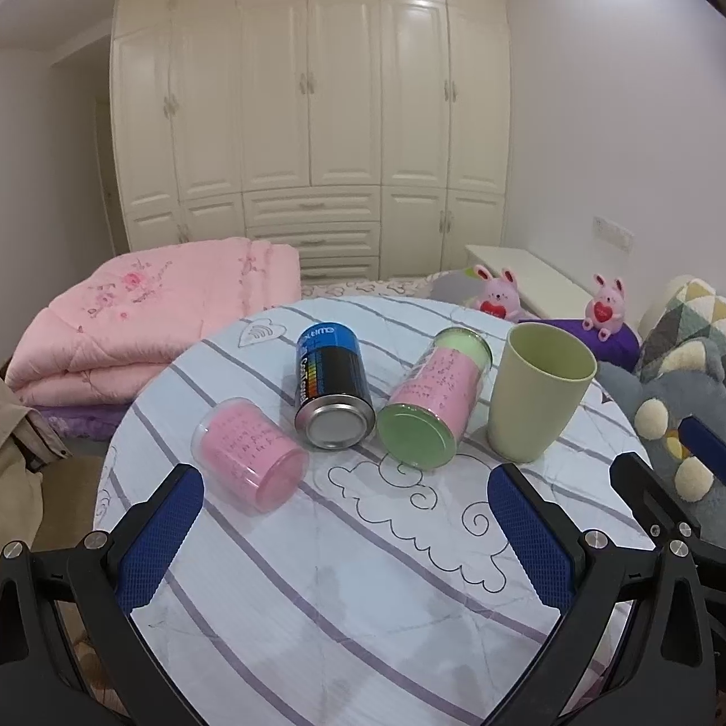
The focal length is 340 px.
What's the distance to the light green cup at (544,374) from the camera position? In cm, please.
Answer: Around 20.2 cm
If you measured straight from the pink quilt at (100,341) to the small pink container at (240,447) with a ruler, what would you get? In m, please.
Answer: Around 0.761 m
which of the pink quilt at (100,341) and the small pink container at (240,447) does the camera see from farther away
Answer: The pink quilt
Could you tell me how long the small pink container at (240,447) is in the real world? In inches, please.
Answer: Around 3.3 in
